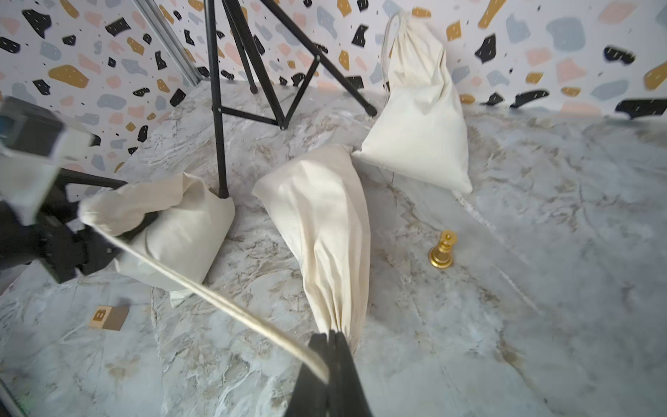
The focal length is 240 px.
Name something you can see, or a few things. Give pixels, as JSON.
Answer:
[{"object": "cord", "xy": [213, 295]}]

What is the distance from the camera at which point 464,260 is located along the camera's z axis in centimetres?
33.3

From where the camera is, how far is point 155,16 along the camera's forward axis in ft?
2.016

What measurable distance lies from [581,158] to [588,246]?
0.141 metres

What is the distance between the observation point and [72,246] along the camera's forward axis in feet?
0.745

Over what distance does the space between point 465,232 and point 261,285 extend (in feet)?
1.027

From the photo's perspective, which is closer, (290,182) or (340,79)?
(290,182)

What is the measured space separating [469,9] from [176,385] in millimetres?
678

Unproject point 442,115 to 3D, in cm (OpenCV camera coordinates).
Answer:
(15.0, -11.9, 33.6)

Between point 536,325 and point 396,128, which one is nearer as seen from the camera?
point 536,325

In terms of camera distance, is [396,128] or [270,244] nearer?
[396,128]

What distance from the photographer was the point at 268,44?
1.885 ft

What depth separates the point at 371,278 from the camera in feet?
1.127

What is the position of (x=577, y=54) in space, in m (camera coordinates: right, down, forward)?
(0.372, -0.219, 0.374)

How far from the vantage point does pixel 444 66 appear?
1.162ft

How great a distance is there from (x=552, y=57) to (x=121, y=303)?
0.801 metres

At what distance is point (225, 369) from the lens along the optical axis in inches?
12.61

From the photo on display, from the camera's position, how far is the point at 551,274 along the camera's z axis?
0.306 metres
